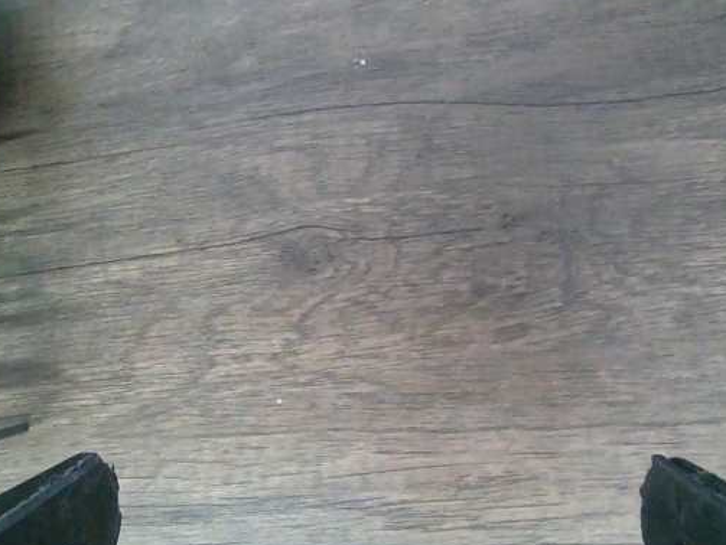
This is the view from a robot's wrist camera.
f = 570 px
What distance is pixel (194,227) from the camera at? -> About 19.2 cm.
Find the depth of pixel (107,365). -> About 18.7 cm.
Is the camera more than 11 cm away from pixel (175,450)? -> Yes.
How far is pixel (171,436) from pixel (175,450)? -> About 0.5 cm.
